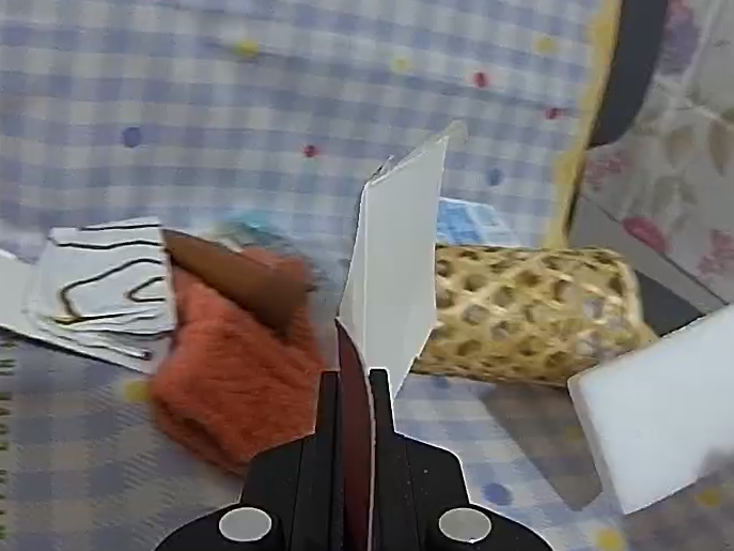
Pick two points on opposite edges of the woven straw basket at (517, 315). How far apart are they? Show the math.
Real span ≈ 7.4 cm
Opposite edges: (533, 382), (537, 249)
Span in pixels = √((537 − 533)² + (382 − 249)²) = 133 px
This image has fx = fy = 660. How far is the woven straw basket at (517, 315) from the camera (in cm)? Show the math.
Distance from the camera = focal length × real span / span in pixels = 660 × 7.4 / 133 = 36.7 cm
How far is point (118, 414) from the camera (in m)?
0.266
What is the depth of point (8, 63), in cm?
34.2
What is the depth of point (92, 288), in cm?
30.3
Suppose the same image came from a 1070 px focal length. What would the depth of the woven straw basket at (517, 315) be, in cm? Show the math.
Distance from the camera = focal length × real span / span in pixels = 1070 × 7.4 / 133 = 59.5 cm
